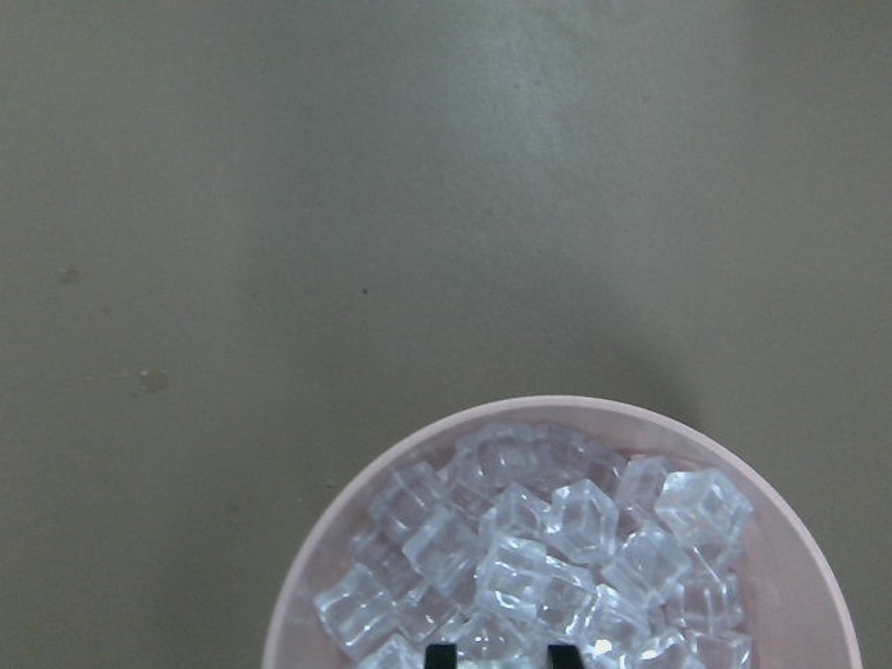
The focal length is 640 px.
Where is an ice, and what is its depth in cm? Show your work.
Pixel: (583, 516)
Edge pixels: (578, 563), (586, 480)
Span in pixels = sqrt((586 - 578)^2 + (563 - 480)^2) = 83 px
Real span ≈ 3.2 cm
Distance = focal length * real span / span in pixels = 640 * 3.2 / 83 = 24.7 cm
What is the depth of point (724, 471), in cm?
23.0
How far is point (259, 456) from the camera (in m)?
0.32
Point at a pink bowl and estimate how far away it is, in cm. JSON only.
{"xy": [800, 627], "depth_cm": 23.5}
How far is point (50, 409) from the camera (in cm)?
31.7
